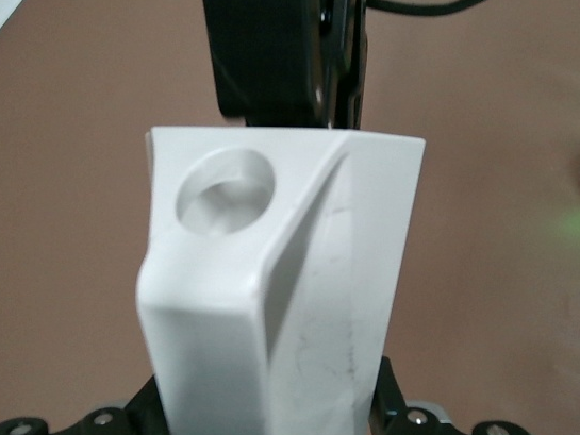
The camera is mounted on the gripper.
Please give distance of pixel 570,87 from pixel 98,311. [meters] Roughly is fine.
0.84 m
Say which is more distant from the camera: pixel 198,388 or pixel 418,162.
Pixel 418,162
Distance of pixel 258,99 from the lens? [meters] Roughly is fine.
0.13 m
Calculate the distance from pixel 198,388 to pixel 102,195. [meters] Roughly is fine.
0.56 m
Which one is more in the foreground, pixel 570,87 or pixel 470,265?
Pixel 470,265
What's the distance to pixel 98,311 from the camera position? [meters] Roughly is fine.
0.55 m
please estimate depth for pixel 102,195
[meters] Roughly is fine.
0.59 m
